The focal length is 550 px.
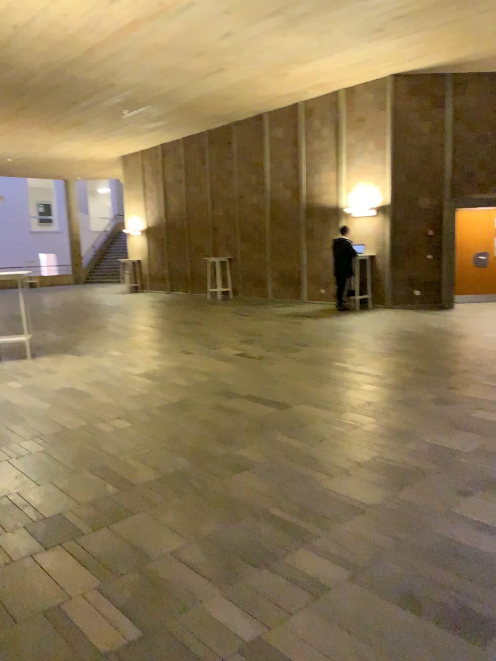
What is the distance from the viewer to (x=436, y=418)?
4445 mm

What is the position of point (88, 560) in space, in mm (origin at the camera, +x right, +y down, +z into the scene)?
(-742, 1106, 2566)

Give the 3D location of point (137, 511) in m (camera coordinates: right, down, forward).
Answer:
(-0.61, 1.04, 3.04)

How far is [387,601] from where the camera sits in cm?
218

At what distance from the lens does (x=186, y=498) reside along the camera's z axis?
316cm

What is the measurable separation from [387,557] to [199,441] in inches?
74.5

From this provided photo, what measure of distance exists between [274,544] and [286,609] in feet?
1.58

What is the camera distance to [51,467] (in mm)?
3680

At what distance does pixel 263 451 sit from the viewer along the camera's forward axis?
3.83 metres

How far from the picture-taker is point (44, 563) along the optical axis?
256cm

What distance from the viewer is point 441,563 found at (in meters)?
2.46

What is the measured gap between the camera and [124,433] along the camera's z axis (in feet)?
14.2

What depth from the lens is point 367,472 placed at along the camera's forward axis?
11.3ft

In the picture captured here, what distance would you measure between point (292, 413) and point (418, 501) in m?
1.78

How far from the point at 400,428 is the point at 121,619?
2.70 metres

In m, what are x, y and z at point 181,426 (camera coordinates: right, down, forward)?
(-0.54, 0.84, 4.48)

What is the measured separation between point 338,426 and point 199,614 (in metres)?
2.40
